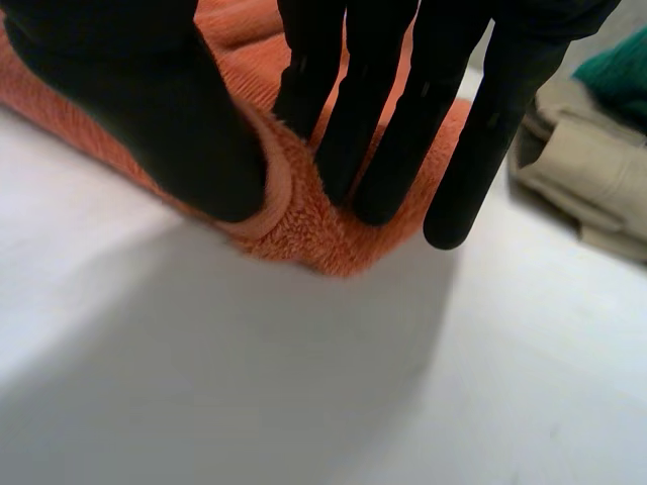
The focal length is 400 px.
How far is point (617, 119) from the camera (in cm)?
23.0
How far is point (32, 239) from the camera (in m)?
0.114
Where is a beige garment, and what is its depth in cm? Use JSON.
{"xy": [589, 169], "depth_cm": 19.2}
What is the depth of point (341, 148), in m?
0.131
